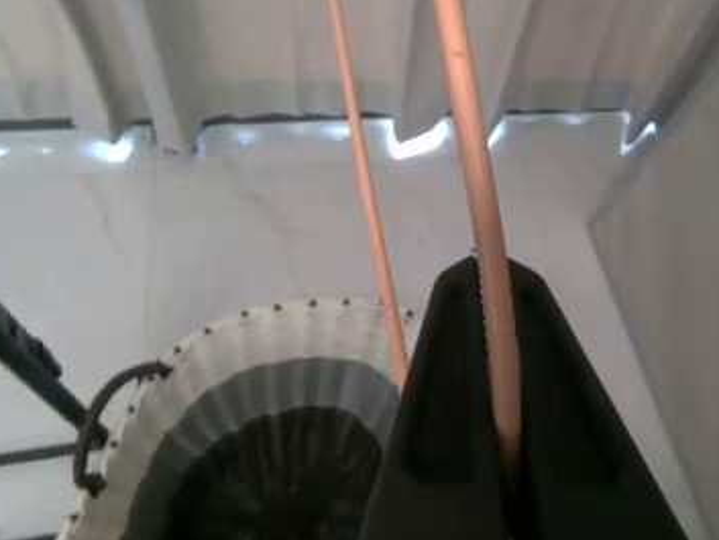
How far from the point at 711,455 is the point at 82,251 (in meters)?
1.225

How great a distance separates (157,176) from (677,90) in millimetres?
1149

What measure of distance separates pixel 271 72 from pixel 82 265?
1.746 ft

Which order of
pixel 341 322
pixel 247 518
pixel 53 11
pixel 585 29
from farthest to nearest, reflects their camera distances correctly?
pixel 585 29 → pixel 53 11 → pixel 247 518 → pixel 341 322

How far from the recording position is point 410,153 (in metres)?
1.487

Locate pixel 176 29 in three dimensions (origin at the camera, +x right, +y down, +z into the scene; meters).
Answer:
(-0.318, -0.421, 1.214)

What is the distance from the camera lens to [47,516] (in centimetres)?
108.3

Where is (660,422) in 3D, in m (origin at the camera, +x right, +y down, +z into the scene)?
(0.580, 0.294, 1.208)

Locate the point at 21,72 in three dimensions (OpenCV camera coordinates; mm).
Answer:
(-651, -382, 1364)

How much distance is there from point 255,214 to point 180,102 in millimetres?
256

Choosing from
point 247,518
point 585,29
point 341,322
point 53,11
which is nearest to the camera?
point 341,322

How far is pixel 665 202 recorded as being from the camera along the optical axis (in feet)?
3.938

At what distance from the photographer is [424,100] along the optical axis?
143.3 cm

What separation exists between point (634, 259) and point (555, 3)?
533 mm

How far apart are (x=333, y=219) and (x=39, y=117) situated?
0.634 meters

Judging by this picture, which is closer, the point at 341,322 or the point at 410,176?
the point at 341,322

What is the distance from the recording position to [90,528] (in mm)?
689

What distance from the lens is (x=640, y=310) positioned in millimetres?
1270

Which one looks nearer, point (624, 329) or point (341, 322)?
point (341, 322)

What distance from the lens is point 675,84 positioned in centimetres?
142.5

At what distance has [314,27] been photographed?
130.8cm

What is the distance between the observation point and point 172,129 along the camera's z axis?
137.4 centimetres

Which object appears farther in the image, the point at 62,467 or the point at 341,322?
the point at 62,467
